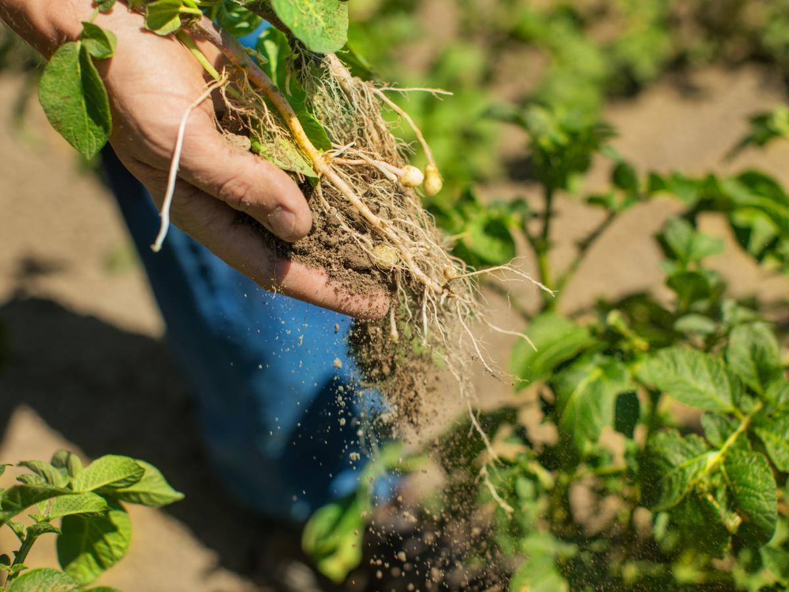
Q: Give me the range from the camera to the green leaf at column 289, row 84. [centimeters]
A: 52
Q: How long is the green leaf at column 289, row 84 in reality in centimeters?
A: 8
Q: depth of the white root at column 176, row 163
[centimeters]
A: 46
